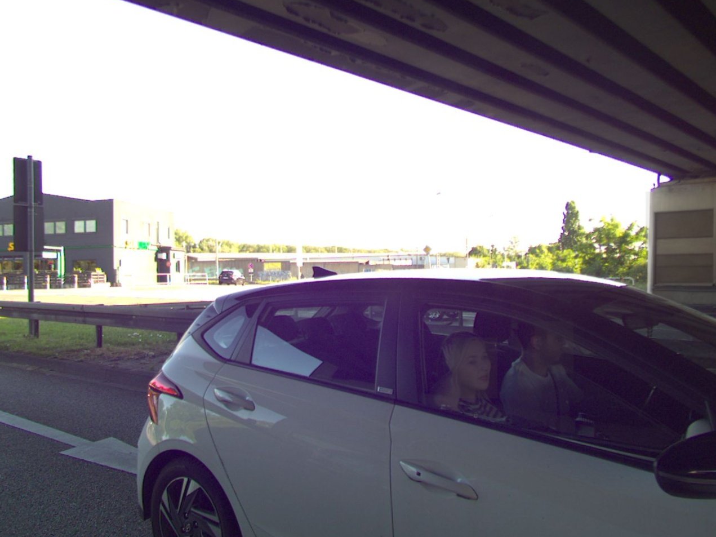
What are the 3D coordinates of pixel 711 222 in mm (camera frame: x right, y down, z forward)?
(12709, -1637, 22058)

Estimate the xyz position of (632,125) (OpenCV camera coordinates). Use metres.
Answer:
(7.86, -4.03, 17.31)

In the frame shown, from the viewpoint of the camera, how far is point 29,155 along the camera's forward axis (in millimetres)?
10447

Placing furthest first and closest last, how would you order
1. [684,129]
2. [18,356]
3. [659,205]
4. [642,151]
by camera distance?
[659,205] > [642,151] > [684,129] > [18,356]

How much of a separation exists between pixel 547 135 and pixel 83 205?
41.9 meters

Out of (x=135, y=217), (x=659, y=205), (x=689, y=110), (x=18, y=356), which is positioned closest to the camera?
(x=18, y=356)

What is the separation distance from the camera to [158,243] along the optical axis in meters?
52.9

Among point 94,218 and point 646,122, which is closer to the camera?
point 646,122

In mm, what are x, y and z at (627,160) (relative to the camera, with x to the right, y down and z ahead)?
(8939, -3538, 20028)

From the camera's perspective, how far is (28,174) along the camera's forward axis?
1042 centimetres

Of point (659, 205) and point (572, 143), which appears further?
point (659, 205)

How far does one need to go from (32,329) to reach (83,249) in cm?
3969

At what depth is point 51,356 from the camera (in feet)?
26.5

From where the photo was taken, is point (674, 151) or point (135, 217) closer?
point (674, 151)

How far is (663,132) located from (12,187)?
16150 mm

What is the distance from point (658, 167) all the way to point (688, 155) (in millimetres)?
932

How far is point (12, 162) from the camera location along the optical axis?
33.7 feet

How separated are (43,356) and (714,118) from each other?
52.1 ft

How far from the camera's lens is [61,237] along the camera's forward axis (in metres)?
46.7

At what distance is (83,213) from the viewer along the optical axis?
46.2m

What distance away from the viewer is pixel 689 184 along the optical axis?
22452 mm

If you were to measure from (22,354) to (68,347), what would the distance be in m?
0.69

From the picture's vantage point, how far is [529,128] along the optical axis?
15.2m
